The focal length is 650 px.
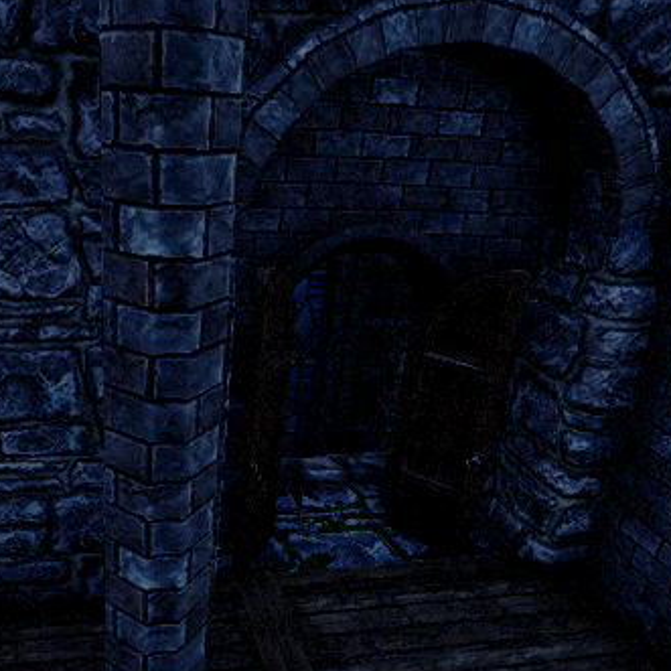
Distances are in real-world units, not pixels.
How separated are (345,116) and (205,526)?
10.6 feet

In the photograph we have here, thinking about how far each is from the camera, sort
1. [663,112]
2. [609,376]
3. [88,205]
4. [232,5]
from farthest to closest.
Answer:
1. [609,376]
2. [663,112]
3. [88,205]
4. [232,5]

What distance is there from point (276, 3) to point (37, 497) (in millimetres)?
3583

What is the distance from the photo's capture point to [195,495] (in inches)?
107

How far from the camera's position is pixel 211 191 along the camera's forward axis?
232 cm

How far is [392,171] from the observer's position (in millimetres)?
5172

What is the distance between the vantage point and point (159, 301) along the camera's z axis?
91.4 inches

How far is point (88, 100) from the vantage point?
362 cm

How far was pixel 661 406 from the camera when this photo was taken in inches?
211

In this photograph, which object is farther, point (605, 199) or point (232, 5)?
point (605, 199)

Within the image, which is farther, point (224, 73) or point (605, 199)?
point (605, 199)

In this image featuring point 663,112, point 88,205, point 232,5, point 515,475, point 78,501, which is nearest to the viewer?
point 232,5

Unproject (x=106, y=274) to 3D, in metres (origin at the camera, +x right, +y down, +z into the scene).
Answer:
(-0.88, -0.23, 2.37)

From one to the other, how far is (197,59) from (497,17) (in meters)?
2.76

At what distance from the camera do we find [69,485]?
4.36m

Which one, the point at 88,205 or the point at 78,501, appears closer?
the point at 88,205

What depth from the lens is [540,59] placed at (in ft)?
14.7

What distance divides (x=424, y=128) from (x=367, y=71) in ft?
2.04

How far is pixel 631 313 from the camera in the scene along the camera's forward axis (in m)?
5.23

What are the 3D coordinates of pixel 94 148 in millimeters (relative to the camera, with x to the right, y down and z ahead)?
(-1453, -1111, 3717)

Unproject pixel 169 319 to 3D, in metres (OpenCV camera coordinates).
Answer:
(-0.64, -0.06, 2.36)

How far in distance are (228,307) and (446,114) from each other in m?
3.23

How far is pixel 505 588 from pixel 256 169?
13.5ft
